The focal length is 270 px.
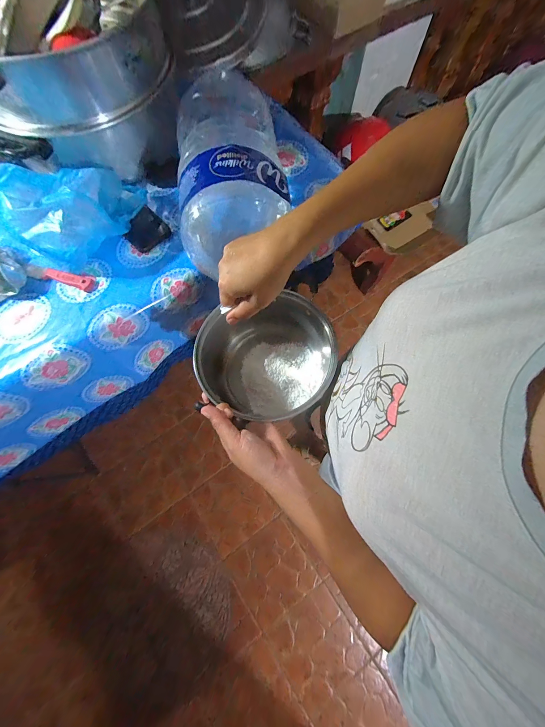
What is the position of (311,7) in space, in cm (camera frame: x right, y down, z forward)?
(11.6, -105.0, 79.4)

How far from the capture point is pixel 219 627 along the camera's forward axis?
41.42 inches

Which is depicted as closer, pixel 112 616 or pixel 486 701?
pixel 486 701

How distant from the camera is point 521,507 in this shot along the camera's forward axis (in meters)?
0.14

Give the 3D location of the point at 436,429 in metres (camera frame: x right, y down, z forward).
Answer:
(0.116, 0.047, 0.190)

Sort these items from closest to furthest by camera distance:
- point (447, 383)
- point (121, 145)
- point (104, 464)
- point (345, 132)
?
point (447, 383) → point (121, 145) → point (345, 132) → point (104, 464)

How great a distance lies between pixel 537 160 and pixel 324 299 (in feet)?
4.24

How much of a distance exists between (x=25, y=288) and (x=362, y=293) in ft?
4.49

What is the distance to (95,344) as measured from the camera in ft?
1.53

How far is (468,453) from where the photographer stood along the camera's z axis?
0.17 m

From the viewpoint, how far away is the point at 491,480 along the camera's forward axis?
0.15 metres

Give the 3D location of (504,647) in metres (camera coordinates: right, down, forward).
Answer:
(0.121, 0.148, 0.140)

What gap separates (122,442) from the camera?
118.9 cm

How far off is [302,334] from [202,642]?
4.454 ft

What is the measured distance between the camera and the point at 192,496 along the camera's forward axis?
1191mm

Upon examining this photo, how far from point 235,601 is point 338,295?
149.1cm

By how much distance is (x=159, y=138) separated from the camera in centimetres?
56.6

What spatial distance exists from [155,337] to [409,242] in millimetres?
1000

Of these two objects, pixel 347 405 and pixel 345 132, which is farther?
pixel 345 132

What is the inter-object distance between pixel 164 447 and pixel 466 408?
4.262 ft

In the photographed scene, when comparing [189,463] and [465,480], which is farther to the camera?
[189,463]

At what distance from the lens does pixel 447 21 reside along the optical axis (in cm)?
110.5

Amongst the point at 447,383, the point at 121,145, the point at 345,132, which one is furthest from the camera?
the point at 345,132
